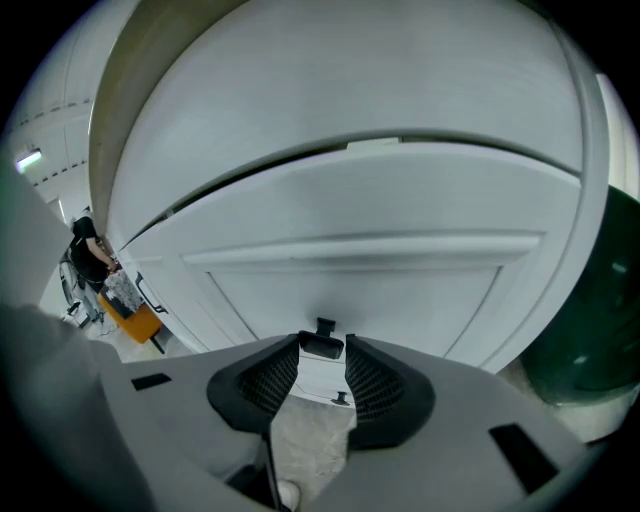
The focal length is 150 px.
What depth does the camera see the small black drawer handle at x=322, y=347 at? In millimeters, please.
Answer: 102 millimeters
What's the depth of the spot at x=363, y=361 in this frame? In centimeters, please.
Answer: 7.9 centimeters
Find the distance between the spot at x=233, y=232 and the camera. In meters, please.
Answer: 0.081 meters
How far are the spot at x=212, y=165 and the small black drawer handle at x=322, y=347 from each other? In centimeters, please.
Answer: 13.4 centimeters
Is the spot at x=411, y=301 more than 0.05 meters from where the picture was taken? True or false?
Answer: true
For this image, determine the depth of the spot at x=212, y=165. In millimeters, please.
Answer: 59 millimeters
